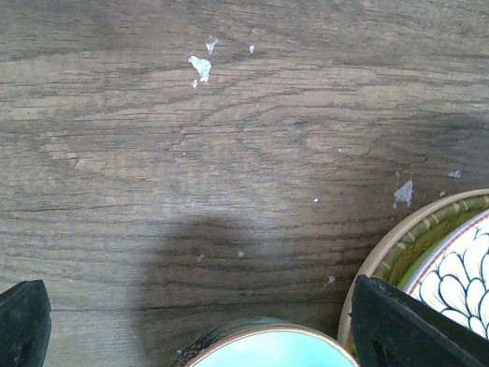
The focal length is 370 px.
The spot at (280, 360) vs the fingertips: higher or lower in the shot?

The spot at (280, 360) is lower in the shot.

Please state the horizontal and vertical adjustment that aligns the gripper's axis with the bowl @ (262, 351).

Shift 35 millimeters right and 108 millimeters down.

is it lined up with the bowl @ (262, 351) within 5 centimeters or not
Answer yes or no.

No

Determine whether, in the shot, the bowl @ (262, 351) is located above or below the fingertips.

In the shot, the bowl @ (262, 351) is below the fingertips.

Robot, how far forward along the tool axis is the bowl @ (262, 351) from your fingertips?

Something like 70 millimeters.

